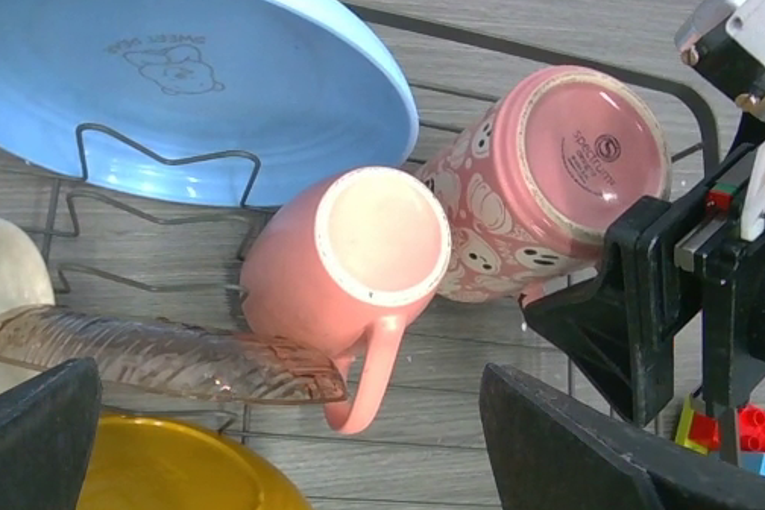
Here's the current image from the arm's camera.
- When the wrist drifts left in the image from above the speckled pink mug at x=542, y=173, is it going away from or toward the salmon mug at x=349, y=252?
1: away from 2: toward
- 2
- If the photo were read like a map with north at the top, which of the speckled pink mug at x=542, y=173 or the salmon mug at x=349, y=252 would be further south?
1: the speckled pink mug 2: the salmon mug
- 2
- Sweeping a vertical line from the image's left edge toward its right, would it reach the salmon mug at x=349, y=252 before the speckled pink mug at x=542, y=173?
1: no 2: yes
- 2
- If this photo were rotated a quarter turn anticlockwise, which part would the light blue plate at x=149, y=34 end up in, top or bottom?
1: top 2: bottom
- 2
